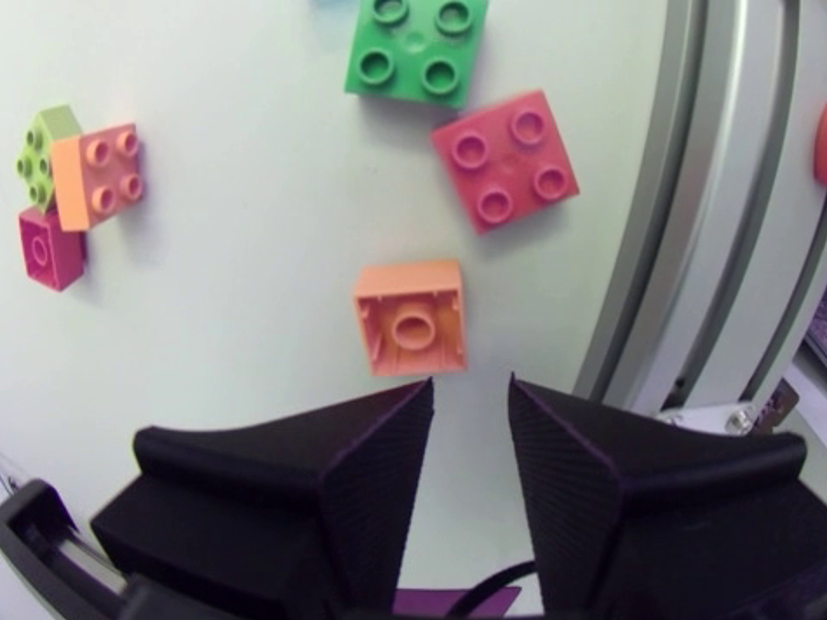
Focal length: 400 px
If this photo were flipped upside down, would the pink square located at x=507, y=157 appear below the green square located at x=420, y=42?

no

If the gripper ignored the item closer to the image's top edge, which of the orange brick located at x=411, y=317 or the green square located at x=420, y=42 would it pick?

the orange brick

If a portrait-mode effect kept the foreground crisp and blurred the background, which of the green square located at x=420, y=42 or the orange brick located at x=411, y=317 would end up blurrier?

the orange brick

